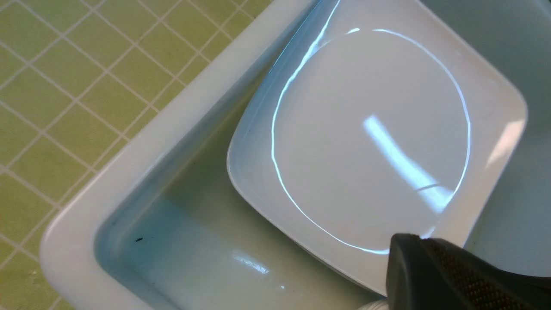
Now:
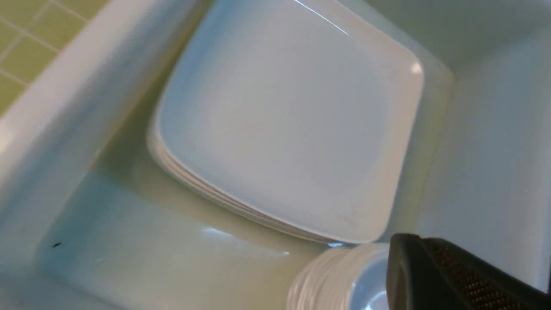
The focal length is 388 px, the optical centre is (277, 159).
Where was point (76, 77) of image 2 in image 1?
[216, 99]
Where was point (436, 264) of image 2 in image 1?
on the gripper
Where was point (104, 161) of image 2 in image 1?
[193, 171]
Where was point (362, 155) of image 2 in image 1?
[422, 215]
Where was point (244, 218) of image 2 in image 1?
[302, 251]
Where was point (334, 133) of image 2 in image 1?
[400, 188]
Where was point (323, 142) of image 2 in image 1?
[389, 195]
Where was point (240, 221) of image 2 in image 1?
[299, 253]
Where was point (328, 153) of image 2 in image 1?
[391, 206]
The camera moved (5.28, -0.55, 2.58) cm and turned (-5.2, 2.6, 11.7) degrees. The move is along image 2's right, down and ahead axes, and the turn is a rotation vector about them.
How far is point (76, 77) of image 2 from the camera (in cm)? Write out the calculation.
In image 1: (216, 99)
Lens distortion: small
With the camera's turn undone = (216, 99) rotated by (5.2, -2.6, -11.7) degrees = (182, 78)
Shift in x = 182 − 76 = 106 px
Pixels from centre = 182 − 277 = -95 px
Depth = (focal length × move right − pixels from centre × move ahead) / shift = (388 × 5.28 − (-95) × 2.58) / 106 = (2048.64 − (-245.1)) / 106 = 2293.74 / 106 = 21.6 cm
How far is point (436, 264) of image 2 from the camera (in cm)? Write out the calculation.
In image 1: it moves with the camera, so can't triangulate
Depth ≈ 9.5 cm
